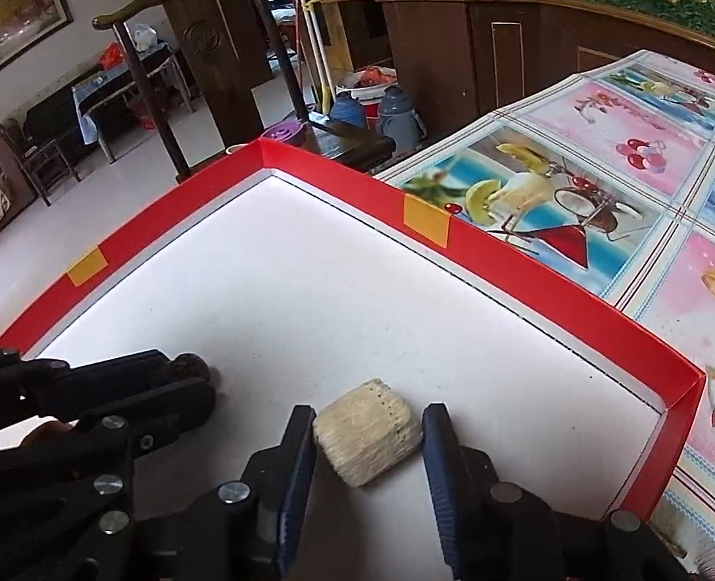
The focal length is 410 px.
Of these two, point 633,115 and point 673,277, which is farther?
point 633,115

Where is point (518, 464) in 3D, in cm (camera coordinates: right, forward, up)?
(4.9, 10.9, -5.3)

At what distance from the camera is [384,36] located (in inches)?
70.27

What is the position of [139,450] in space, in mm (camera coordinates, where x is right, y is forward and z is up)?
(-66, 103, -47)

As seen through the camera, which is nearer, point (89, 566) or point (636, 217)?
point (89, 566)

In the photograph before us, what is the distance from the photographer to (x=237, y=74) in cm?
89.6

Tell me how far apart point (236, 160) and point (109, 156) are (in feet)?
11.61

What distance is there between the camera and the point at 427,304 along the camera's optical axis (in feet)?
0.52

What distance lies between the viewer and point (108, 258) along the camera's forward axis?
8.16 inches

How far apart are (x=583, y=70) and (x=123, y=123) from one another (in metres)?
3.67

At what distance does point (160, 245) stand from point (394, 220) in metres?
0.14

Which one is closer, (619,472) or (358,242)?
(619,472)

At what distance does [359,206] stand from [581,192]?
13.0cm

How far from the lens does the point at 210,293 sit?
19.1 cm

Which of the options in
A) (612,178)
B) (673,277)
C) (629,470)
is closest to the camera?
(629,470)

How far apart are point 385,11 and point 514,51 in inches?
21.53

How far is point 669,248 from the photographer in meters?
0.17

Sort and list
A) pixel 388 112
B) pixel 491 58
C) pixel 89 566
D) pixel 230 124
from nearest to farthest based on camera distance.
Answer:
pixel 89 566, pixel 230 124, pixel 491 58, pixel 388 112

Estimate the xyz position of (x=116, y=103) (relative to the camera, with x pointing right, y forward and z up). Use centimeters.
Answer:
(-218.1, 291.5, 172.6)

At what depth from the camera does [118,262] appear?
0.694 feet

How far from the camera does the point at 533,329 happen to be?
0.461 feet

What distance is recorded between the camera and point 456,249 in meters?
0.16

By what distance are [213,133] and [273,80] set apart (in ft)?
3.41
